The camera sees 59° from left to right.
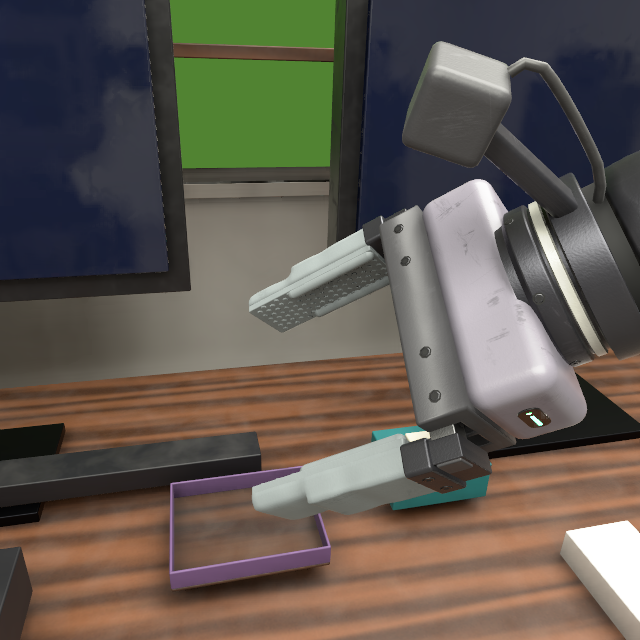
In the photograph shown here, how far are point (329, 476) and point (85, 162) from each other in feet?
1.520

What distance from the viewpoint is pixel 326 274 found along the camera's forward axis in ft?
0.885

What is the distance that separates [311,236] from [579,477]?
0.742m

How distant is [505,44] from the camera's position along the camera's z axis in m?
0.600

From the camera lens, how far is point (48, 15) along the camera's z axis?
19.61 inches

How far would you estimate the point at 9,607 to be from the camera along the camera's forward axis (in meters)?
0.479

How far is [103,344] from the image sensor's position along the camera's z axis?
125.2cm

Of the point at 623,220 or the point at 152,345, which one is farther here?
the point at 152,345

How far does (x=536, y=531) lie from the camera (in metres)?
0.660

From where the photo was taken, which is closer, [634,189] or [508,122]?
[634,189]

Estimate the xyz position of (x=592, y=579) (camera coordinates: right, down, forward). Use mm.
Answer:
(280, 267, 578)

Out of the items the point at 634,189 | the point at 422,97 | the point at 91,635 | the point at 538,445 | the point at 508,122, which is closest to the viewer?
the point at 422,97

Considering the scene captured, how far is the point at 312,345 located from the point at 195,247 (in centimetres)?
37.2

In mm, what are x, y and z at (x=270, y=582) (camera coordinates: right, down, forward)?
(-52, 273, 586)

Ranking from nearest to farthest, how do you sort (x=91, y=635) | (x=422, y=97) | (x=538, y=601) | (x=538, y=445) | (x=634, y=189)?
(x=422, y=97) → (x=634, y=189) → (x=91, y=635) → (x=538, y=601) → (x=538, y=445)

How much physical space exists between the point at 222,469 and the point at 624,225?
0.598 meters

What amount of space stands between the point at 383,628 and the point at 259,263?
854 millimetres

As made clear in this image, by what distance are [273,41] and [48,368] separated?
2.745 ft

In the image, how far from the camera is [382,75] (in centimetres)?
58.5

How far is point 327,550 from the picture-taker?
573 millimetres

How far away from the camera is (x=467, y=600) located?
573mm

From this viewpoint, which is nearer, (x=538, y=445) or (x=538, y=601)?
(x=538, y=601)

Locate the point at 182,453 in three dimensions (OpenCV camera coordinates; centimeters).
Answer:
(-17.0, 16.5, 69.3)
